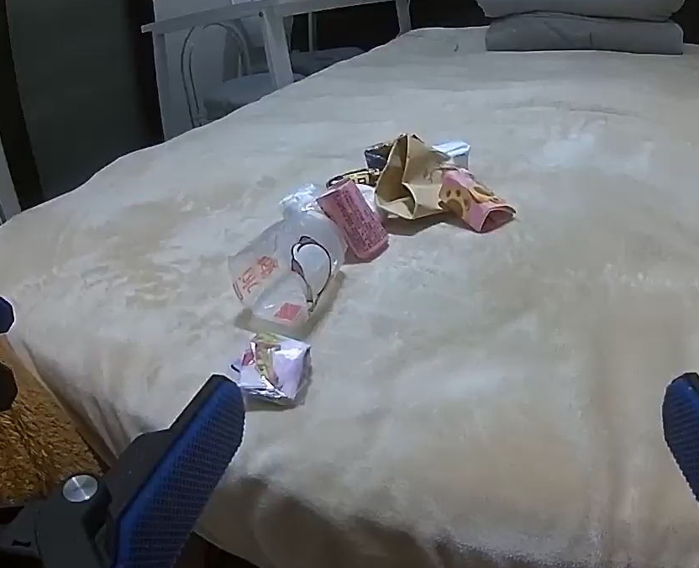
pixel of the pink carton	(x=356, y=221)
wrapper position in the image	(x=275, y=370)
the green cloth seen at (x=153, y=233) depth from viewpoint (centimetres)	not found
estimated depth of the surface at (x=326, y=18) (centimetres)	219.1
